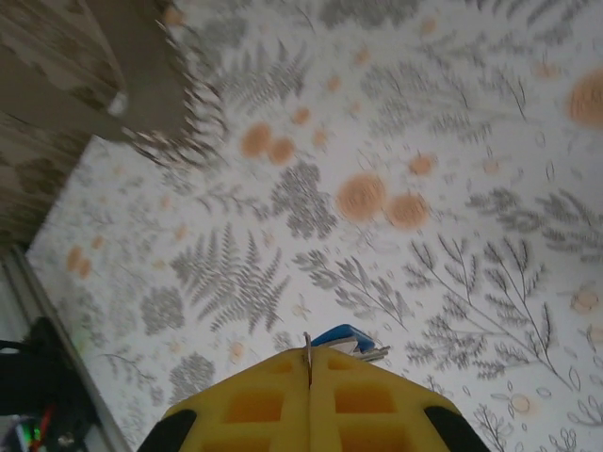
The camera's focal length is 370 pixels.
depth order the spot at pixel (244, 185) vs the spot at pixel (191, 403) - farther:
The spot at pixel (244, 185).
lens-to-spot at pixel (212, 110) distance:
0.447 meters.
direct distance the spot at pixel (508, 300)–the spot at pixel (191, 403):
0.214 meters.
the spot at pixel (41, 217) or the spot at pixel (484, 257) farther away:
The spot at pixel (41, 217).
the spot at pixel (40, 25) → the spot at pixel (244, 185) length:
0.462 meters.
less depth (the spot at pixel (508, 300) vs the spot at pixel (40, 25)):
The spot at pixel (508, 300).
